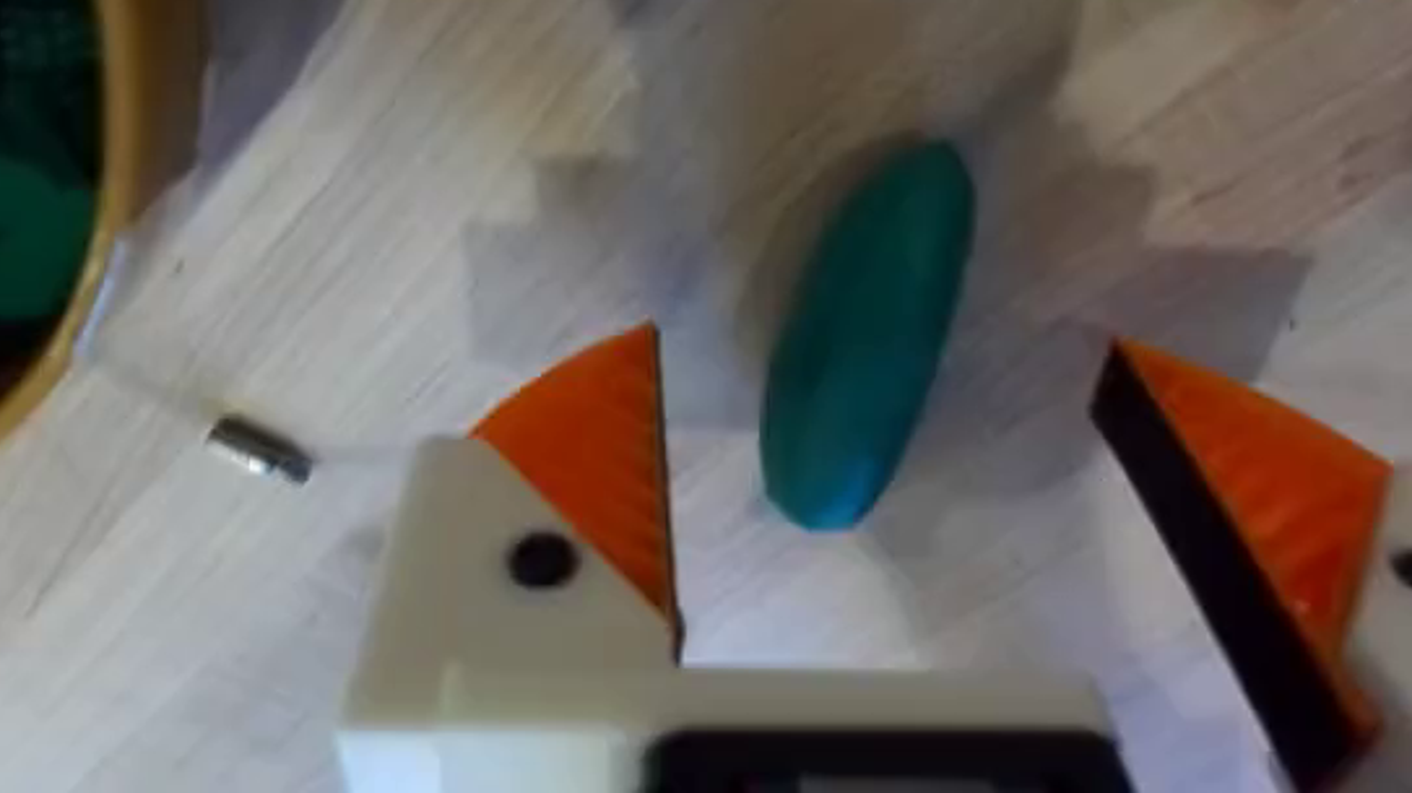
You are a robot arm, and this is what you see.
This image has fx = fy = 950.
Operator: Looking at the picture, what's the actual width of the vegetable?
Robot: roughly 0.031 m
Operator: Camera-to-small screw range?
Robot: 0.227 m, roughly.
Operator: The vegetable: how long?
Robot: I'd guess 0.087 m.
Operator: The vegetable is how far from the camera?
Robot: I'd say 0.177 m.
